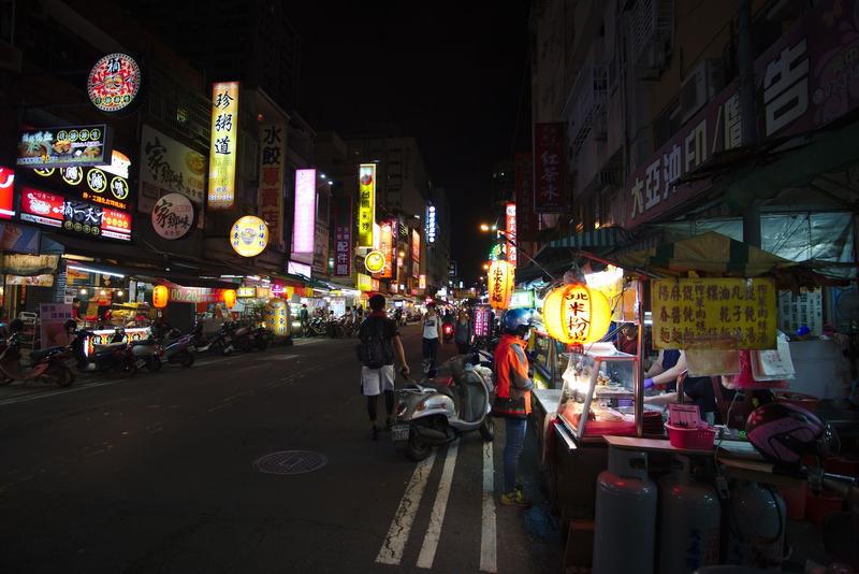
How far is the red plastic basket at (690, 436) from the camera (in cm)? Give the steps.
Endpoints: (668, 436), (715, 436)
Physical size ≈ 35.6 cm
Size in pixels = 715 - 668 = 47 px
Focal length ≈ 480 px
Distance = focal length · physical size / size in pixels = 480 · 35.6 / 47 = 363.6 cm
